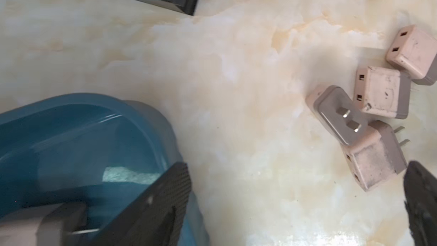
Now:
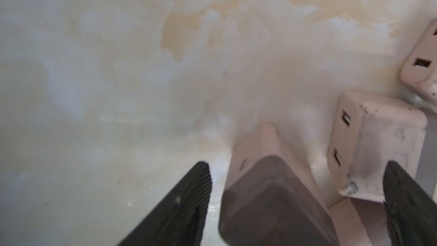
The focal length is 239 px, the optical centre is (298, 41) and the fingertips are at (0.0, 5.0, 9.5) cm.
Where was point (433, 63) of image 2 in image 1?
[400, 48]
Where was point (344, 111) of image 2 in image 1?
[360, 75]
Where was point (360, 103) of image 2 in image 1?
[368, 66]
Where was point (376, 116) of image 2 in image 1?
[376, 71]
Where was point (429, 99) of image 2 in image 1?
[400, 65]
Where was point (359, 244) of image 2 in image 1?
[374, 135]
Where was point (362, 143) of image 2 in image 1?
[370, 84]
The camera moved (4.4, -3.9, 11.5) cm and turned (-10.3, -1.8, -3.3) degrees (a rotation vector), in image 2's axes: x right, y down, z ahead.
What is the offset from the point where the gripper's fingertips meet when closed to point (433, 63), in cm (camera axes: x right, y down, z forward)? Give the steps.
Same point in image 1: (400, 48)
Lens distortion: small
Without the rotation = (400, 48) rotated by (10.3, 1.8, 3.3) degrees = (411, 11)
Parallax in y = 11 - 63 = -52 px
Pixels from centre = 11 - 41 = -30 px
Depth = (focal length * move down - pixels from centre * move ahead) / parallax = (239 * (-3.9) - (-30) * 11.5) / (-52) = (-932.1 - (-345)) / (-52) = -587.1 / (-52) = 11.3 cm
Right of the camera = (x - centre x) * depth / focal length = (433 - 298) * 11.3 / 239 = 6.4 cm
Down from the camera = (y - centre y) * depth / focal length = (63 - 41) * 11.3 / 239 = 1.0 cm
From the fingertips = (right, down, depth) - fingertips = (6.4, 1.0, 11.3) - (0.0, 5.0, 9.5) = (6.4, -4.0, 1.8) cm
Would the fingertips close on that exact spot? no
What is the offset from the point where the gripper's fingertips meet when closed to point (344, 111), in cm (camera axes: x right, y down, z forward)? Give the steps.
Same point in image 1: (360, 75)
Lens distortion: small
Without the rotation = (360, 75) rotated by (10.3, 1.8, 3.3) degrees = (367, 36)
Parallax in y = 36 - 111 = -75 px
Pixels from centre = 36 - 41 = -5 px
Depth = (focal length * move down - pixels from centre * move ahead) / parallax = (239 * (-3.9) - (-5) * 11.5) / (-75) = (-932.1 - (-57.5)) / (-75) = -874.6 / (-75) = 11.7 cm
Right of the camera ≈ 2.3 cm
Down from the camera ≈ 3.2 cm
From the fingertips = (right, down, depth) - fingertips = (2.3, 3.2, 11.7) - (0.0, 5.0, 9.5) = (2.3, -1.8, 2.2) cm
Would the fingertips close on that exact spot? no
